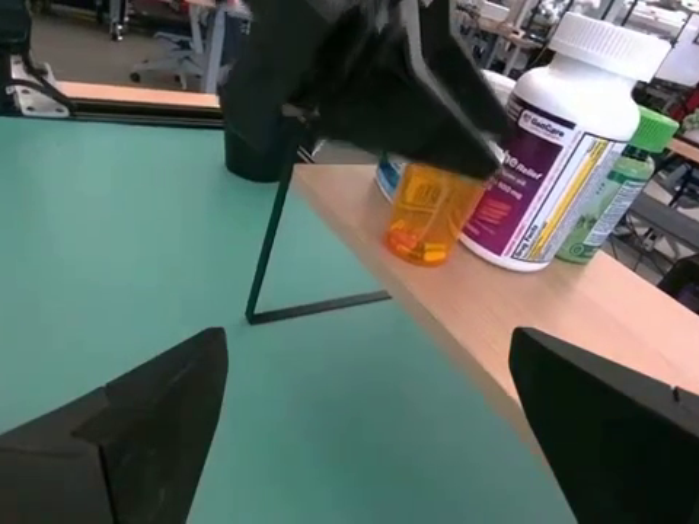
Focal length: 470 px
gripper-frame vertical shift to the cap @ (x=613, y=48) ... Up by 7.3 cm
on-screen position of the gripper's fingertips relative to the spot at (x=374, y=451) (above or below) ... Above
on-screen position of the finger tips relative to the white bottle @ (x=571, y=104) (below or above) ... Below
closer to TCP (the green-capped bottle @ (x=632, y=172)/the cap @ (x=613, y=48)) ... The cap
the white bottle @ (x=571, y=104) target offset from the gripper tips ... Right by 10.8 cm, up by 4.9 cm, forward by 13.9 cm
